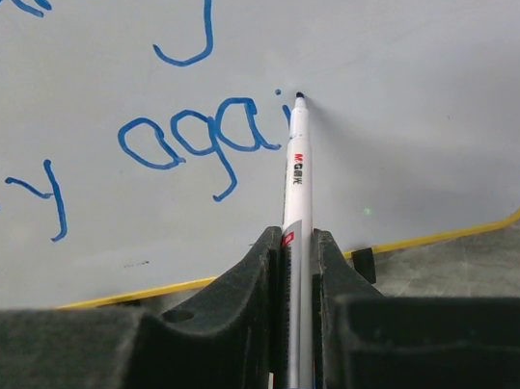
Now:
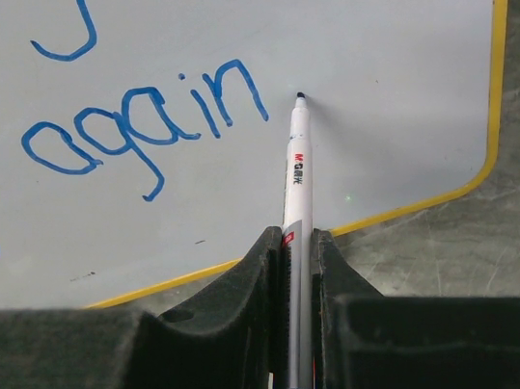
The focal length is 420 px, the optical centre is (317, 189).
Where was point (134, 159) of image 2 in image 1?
[215, 161]
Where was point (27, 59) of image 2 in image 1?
[145, 60]
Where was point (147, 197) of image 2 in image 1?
[216, 197]
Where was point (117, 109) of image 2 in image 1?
[212, 114]
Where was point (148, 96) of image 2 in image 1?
[243, 106]
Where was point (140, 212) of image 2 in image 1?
[207, 210]
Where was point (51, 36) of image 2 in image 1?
[172, 42]
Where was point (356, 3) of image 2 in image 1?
[449, 43]
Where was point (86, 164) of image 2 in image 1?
[170, 160]
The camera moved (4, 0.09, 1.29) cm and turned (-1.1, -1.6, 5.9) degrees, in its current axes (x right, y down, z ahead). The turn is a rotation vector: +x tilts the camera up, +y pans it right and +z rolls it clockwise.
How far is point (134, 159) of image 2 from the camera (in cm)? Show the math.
Same point in image 1: (215, 161)
Lens distortion: small
With the camera's turn undone = (215, 161) rotated by (1.1, 1.6, -5.9) degrees = (224, 163)
Shift in x = 224 - 134 = 90 px
Pixels from centre = 224 - 317 = -93 px
Depth = (focal length × move right - pixels from centre × move ahead) / shift = (420 × 4 - (-93) × 1.29) / 90 = (1680 - (-119.97)) / 90 = 1799.97 / 90 = 20.0 cm
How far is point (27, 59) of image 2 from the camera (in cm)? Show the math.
Same point in image 1: (145, 60)
Lens distortion: small
With the camera's turn undone = (145, 60) rotated by (1.1, 1.6, -5.9) degrees = (145, 70)
Shift in x = 145 - 27 = 118 px
Pixels from centre = 145 - 317 = -172 px
Depth = (focal length × move right - pixels from centre × move ahead) / shift = (420 × 4 - (-172) × 1.29) / 118 = (1680 - (-221.88)) / 118 = 1901.88 / 118 = 16.1 cm
